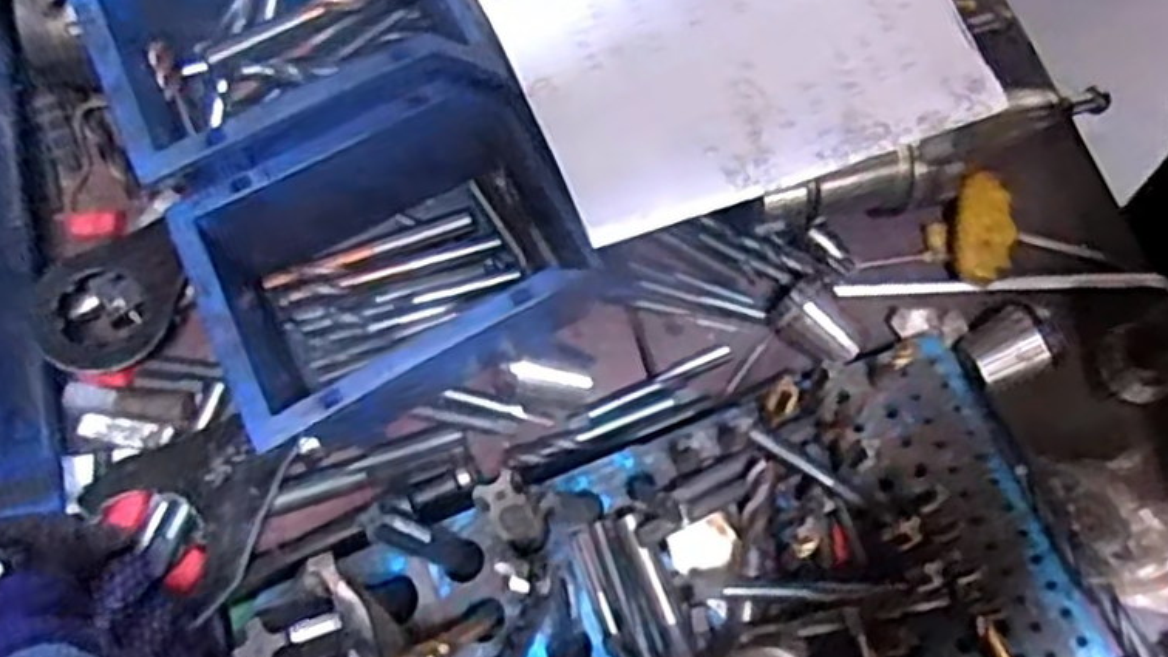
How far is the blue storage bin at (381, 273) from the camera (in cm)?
41.9
